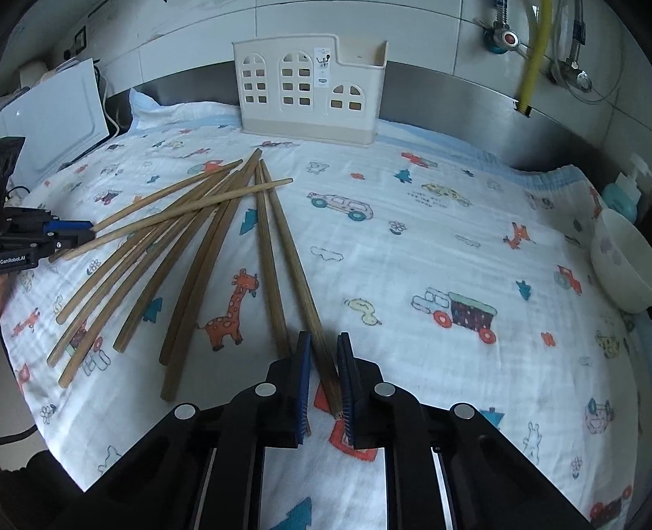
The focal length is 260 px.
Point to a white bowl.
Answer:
(623, 262)

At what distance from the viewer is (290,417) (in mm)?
68

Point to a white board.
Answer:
(53, 121)

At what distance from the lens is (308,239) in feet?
0.584

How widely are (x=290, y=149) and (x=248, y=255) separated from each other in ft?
0.569

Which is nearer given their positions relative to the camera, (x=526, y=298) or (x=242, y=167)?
(x=526, y=298)

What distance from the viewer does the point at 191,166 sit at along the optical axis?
0.857 feet

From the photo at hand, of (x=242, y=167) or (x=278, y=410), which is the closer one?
(x=278, y=410)

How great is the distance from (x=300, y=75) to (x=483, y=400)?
343 mm

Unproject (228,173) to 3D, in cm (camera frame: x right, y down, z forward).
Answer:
(-9.8, -9.3, 24.1)

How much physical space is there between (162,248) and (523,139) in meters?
0.495

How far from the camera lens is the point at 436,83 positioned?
11.57 inches

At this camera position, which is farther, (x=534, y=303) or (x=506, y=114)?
(x=506, y=114)

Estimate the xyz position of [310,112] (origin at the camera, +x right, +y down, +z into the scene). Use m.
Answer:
(-0.018, -0.186, 0.282)

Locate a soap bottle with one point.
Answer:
[623, 189]

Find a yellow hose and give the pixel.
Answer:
[542,41]

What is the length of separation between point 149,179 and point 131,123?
423 mm

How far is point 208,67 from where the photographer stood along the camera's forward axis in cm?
35.2

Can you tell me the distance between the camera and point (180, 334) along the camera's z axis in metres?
0.121

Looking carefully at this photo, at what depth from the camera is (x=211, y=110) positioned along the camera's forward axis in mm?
383

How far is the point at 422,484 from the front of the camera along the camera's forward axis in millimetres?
40
